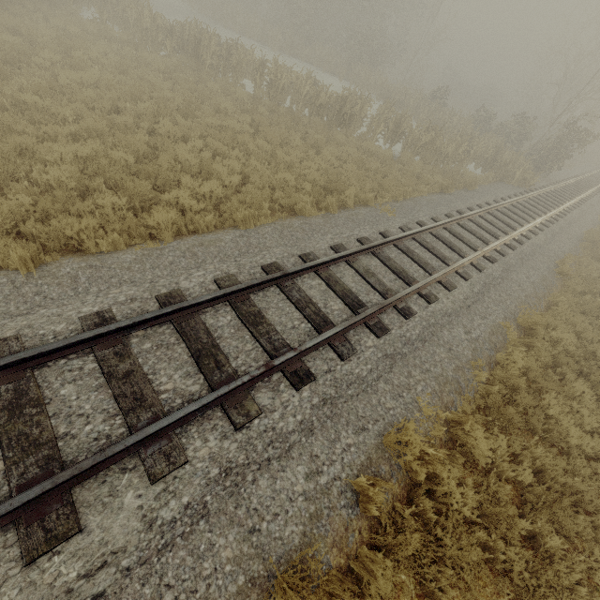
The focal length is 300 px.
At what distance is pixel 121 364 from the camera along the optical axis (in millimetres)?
3908

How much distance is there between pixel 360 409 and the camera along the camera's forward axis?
4.74 metres

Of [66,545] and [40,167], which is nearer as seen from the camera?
[66,545]

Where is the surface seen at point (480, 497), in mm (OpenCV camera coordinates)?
(2857, 3125, 4750)

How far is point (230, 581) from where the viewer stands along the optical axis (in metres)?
2.99

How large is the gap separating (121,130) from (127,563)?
1030 cm

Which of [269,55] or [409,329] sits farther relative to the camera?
[269,55]

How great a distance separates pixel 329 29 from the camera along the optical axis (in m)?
32.1

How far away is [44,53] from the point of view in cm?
1040

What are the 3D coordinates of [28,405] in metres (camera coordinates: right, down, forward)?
(-2.99, 1.16, 3.31)

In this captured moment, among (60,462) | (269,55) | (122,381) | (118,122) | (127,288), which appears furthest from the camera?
(269,55)

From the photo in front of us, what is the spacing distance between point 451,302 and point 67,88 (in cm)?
1392

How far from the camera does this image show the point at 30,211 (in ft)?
18.2

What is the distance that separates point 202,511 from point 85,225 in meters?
5.08

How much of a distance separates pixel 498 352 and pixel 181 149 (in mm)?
9670

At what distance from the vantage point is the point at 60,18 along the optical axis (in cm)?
1416

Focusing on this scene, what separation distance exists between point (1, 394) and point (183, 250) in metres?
3.48

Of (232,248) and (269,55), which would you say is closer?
(232,248)

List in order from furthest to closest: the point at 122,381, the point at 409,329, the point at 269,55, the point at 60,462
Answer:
the point at 269,55 > the point at 409,329 > the point at 122,381 > the point at 60,462

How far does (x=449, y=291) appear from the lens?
756cm

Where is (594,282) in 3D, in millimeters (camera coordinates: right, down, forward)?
(11087, -652, 11281)

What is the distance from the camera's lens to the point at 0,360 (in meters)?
3.37

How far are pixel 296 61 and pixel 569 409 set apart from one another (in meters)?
34.7
